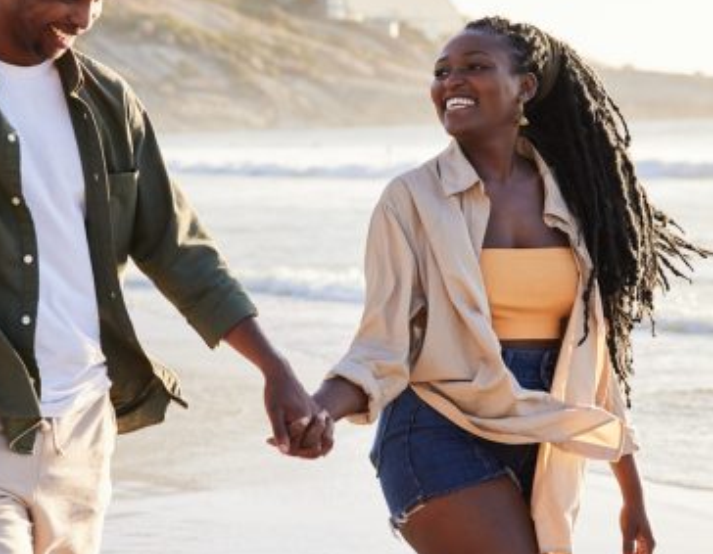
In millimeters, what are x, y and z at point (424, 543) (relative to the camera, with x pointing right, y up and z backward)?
(131, -519, -3823)

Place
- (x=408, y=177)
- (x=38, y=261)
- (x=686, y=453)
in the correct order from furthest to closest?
(x=686, y=453) → (x=408, y=177) → (x=38, y=261)

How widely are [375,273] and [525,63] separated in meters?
0.59

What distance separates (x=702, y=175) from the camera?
137ft

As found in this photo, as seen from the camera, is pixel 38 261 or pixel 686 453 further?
pixel 686 453

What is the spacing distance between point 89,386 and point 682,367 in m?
8.61

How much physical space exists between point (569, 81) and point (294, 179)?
42.2 meters

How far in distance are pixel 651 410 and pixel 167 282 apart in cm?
662

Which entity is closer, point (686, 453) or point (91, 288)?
point (91, 288)

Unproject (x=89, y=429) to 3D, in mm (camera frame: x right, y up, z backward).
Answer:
(-483, -276, -3516)

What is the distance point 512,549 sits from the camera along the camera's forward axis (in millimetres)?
3731

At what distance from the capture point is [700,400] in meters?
10.4

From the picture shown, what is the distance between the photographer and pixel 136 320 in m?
14.5

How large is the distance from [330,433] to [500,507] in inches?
14.2

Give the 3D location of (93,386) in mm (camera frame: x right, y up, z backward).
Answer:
(-477, -199, -3521)

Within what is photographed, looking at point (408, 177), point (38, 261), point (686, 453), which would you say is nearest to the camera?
point (38, 261)

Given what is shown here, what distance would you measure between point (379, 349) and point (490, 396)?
0.25m

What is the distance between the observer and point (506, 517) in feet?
12.4

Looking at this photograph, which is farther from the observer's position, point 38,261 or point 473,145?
point 473,145

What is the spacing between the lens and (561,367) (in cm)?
397

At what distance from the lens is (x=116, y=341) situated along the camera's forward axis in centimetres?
356

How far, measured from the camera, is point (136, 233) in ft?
12.1

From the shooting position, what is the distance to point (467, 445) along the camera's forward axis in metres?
3.89
